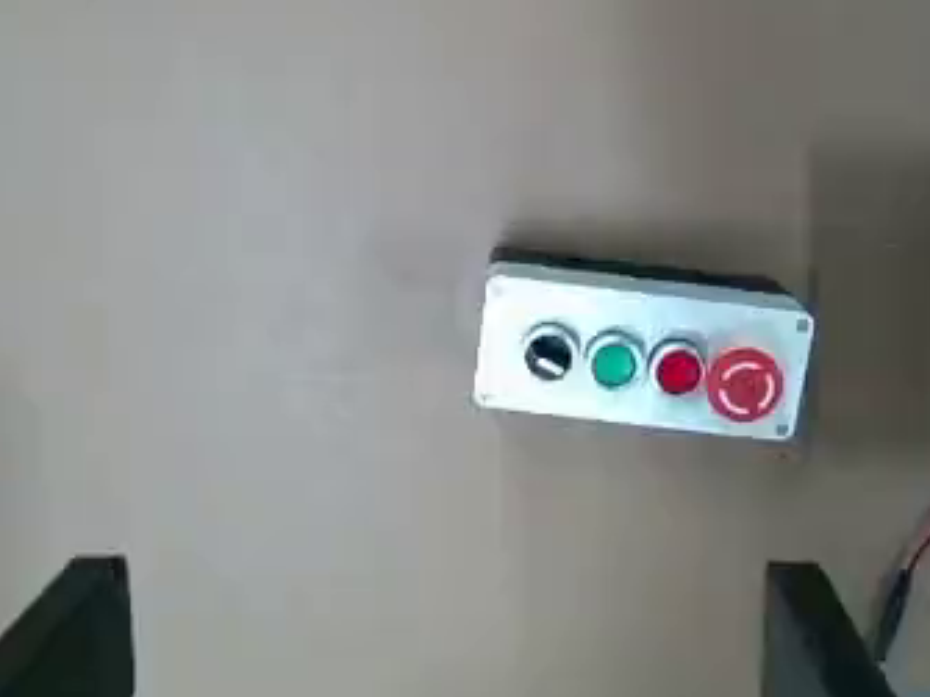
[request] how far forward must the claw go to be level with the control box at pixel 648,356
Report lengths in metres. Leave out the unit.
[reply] 0.394
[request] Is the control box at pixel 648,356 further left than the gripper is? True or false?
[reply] False
